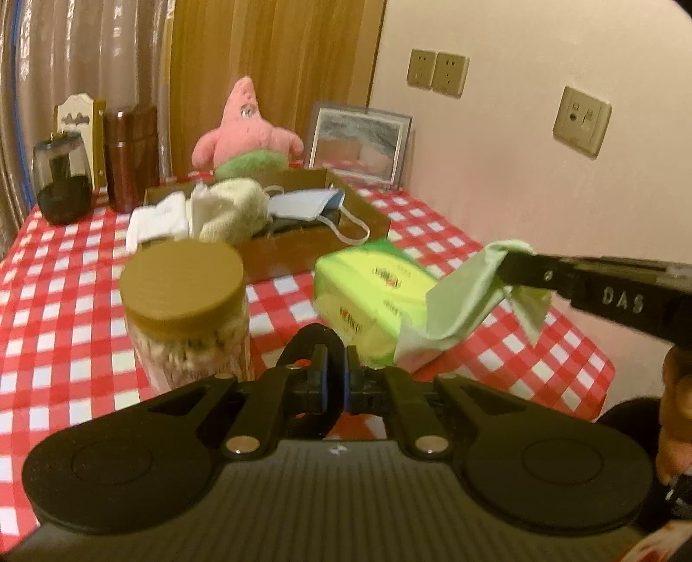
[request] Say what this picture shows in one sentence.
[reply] A black gripper reaches over a table with a checked tablecloth, where a jar, a tissue pack, a box of cloths and a plush toy are set out.
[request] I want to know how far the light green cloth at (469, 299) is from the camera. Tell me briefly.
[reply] It's roughly 17.0 cm from the lens.
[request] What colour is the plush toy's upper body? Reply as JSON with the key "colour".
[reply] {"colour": "pink"}
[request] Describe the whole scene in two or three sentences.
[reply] A table with a checked cloth stands against a pale wall with several power sockets, with a wooden panel and a curtain behind it. On it are a lidded jar, a tissue pack, a cardboard box holding cloths and a face mask, a plush toy, a framed picture and some dark containers. Black gripper parts fill the foreground, and a hand is at the right beside a black arm with a pale piece of cloth or tissue at its end.
